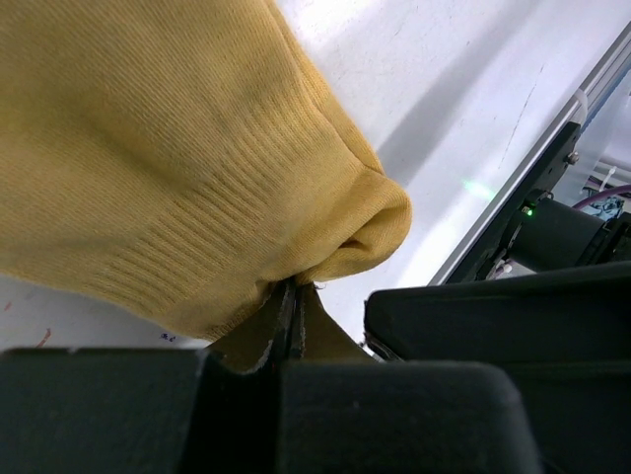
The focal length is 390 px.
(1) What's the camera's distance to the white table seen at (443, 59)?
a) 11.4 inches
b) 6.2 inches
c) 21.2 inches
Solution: b
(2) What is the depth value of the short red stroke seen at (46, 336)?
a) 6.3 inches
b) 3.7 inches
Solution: b
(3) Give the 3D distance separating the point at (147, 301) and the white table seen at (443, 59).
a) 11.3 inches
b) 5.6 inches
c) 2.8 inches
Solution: b
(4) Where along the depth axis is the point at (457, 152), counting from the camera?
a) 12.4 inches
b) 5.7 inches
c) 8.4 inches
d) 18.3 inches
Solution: c
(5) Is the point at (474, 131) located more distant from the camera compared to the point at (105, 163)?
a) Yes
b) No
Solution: a
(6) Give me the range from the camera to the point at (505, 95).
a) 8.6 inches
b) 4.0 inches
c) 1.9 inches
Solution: a
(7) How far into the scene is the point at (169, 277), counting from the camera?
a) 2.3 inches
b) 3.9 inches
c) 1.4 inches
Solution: b
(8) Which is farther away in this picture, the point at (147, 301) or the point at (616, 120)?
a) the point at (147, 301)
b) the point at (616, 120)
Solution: b
